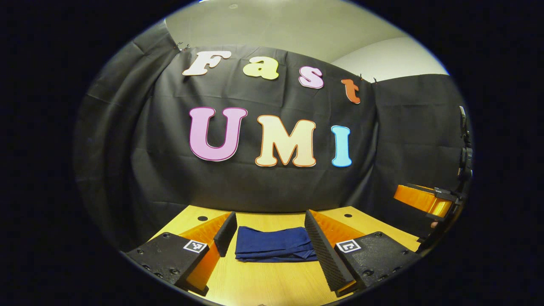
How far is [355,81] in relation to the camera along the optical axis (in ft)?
2.876

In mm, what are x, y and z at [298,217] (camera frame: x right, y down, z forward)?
(160, 412, 707)

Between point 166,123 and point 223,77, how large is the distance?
1.454 feet

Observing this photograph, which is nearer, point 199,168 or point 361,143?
point 199,168

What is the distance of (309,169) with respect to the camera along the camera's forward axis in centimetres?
74.1

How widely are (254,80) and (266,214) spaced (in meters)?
0.903

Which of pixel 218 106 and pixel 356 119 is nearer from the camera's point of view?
pixel 218 106

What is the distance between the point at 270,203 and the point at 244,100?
66.1 cm

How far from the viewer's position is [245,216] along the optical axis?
2.243 feet

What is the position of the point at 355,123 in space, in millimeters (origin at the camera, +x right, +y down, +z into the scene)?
(617, -267, 834)

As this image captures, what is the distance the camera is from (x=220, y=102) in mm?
653

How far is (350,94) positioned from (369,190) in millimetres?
868

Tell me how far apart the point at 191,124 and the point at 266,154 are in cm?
44.7

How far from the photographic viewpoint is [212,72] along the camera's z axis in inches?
24.72

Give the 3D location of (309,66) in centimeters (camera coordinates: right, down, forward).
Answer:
(27.8, -75.1, 77.4)

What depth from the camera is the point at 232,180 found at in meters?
0.670

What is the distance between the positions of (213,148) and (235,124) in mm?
174

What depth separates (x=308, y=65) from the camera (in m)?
0.772

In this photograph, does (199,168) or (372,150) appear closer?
(199,168)

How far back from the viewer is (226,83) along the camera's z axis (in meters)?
0.655

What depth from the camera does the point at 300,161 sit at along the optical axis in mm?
722
